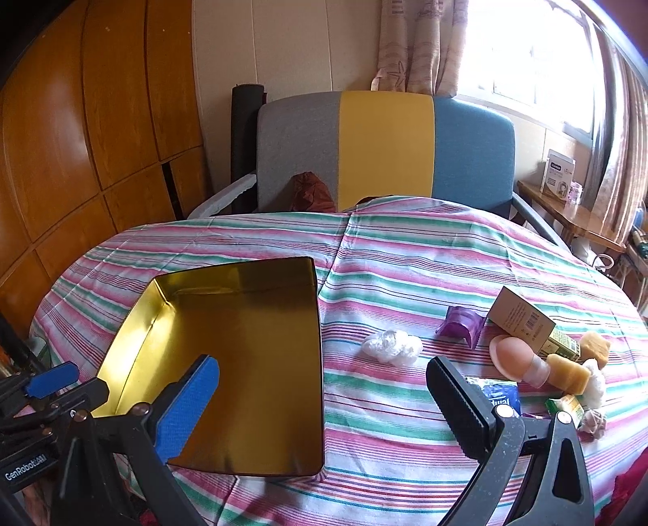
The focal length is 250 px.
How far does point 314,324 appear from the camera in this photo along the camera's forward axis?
31.9cm

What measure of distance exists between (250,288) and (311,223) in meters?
0.224

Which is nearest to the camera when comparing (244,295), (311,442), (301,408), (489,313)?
(311,442)

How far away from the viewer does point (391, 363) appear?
0.850ft

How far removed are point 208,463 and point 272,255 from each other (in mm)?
357

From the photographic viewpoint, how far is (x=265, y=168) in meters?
1.002

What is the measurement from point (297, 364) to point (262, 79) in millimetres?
1368

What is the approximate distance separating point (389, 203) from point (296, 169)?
569 millimetres

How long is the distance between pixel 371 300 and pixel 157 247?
53.9 centimetres

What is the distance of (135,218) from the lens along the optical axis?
88.6cm

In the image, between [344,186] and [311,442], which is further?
[344,186]

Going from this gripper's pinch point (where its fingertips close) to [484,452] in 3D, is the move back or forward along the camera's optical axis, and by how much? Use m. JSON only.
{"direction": "back", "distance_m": 0.077}

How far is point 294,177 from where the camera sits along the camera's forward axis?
98.5 centimetres

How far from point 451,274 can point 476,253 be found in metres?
0.094

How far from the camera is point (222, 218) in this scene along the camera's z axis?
0.587 m

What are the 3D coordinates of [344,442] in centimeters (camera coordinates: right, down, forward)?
(2.0, 14.8, 19.7)

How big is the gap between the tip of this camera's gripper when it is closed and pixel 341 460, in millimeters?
135

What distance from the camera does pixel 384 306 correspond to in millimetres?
338

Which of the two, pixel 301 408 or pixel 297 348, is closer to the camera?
pixel 301 408

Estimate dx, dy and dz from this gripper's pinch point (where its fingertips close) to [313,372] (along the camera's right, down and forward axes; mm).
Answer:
(-10, 62, 134)

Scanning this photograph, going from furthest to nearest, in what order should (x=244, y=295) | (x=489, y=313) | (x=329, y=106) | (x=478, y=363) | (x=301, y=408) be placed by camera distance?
(x=329, y=106)
(x=244, y=295)
(x=489, y=313)
(x=478, y=363)
(x=301, y=408)

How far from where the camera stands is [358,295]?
35.6 centimetres

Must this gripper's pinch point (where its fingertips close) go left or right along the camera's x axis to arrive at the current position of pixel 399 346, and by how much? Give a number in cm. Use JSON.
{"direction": "right", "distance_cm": 8.0}

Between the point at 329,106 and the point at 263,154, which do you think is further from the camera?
the point at 263,154

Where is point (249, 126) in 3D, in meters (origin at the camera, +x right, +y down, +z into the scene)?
(-0.348, -0.751, 0.983)

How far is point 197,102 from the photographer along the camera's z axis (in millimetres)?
1051

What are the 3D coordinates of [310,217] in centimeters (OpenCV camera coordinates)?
(-2.7, -15.0, 55.1)
